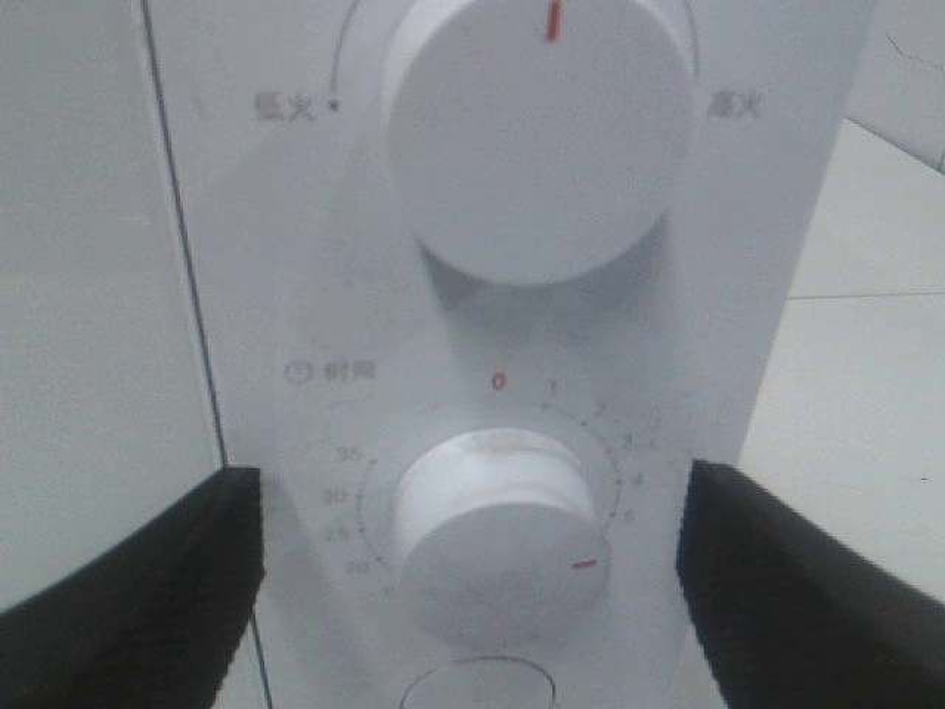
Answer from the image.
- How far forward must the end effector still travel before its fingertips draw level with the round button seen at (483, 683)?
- Depth-wise, along the approach, the round button seen at (483, 683) lies in front of the fingers by 1.0 inches.
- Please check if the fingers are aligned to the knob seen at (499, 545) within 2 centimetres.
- yes
